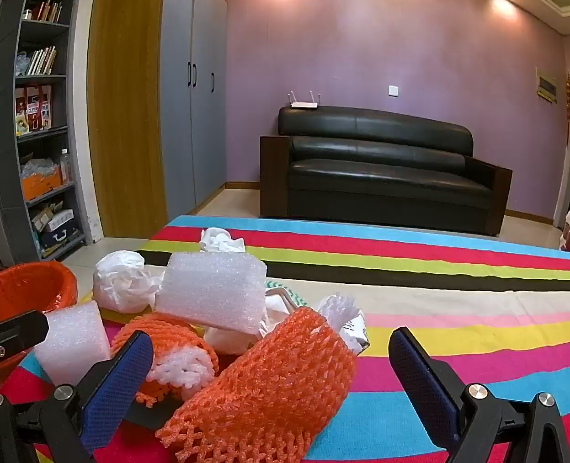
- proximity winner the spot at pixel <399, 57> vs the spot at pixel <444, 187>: the spot at pixel <444, 187>
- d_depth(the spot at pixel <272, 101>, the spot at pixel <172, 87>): 0.95m
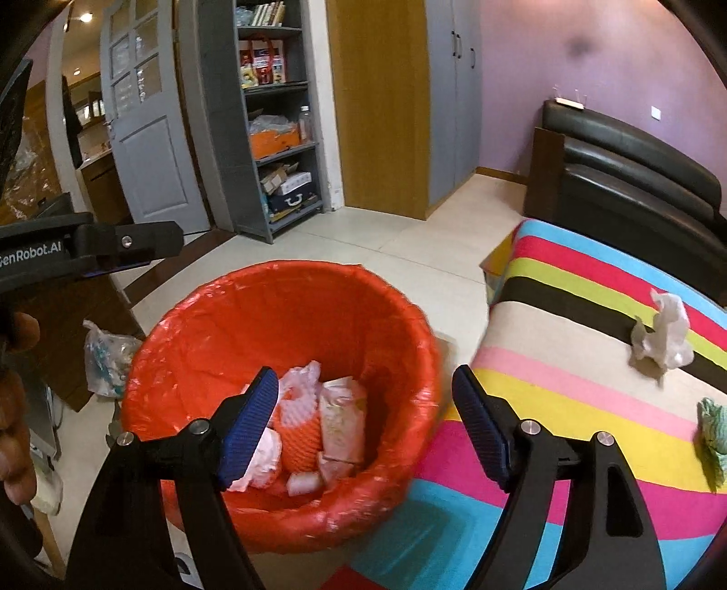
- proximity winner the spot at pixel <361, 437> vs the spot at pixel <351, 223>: the spot at pixel <361, 437>
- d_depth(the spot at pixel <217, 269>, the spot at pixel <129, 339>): 0.49m
